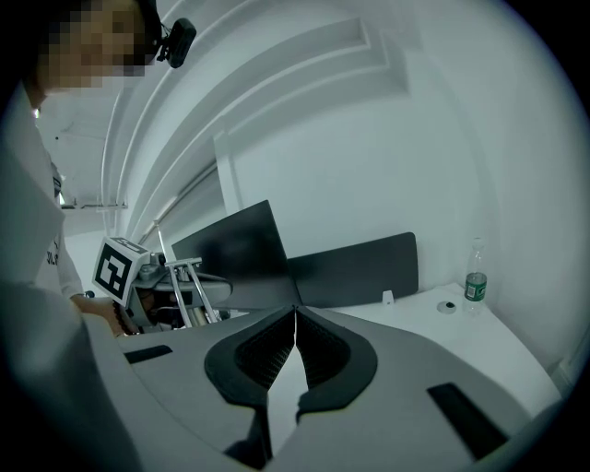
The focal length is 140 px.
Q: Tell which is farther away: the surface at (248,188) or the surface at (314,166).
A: surface at (248,188)
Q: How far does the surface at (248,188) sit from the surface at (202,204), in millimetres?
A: 651
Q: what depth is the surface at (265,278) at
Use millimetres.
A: 418
